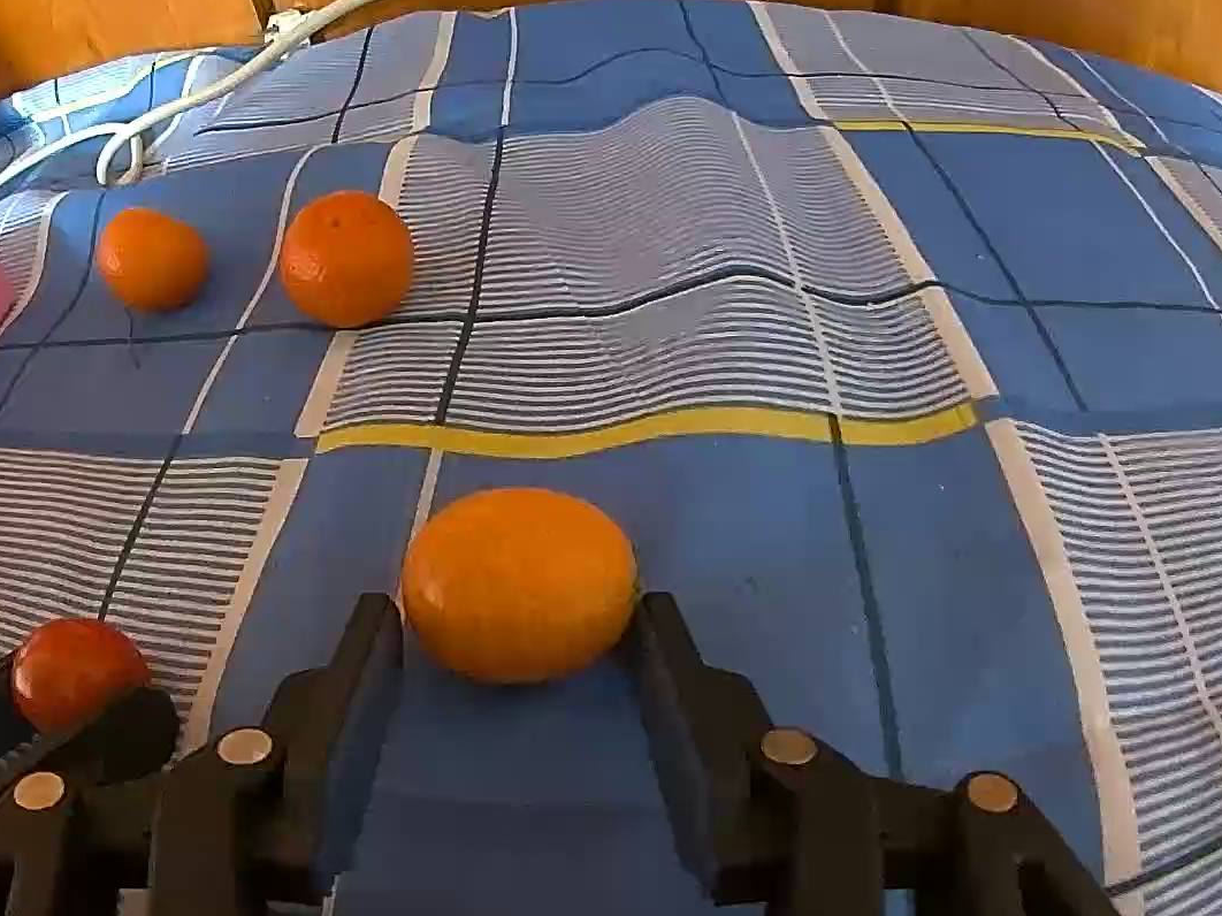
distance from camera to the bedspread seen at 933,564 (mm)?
around 121 millimeters
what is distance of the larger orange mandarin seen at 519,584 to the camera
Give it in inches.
around 4.1 inches
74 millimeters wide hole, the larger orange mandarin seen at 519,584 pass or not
yes
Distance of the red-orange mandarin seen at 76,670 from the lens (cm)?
around 11.5 centimeters
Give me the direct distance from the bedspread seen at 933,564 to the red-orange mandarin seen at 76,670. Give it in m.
around 0.172 meters
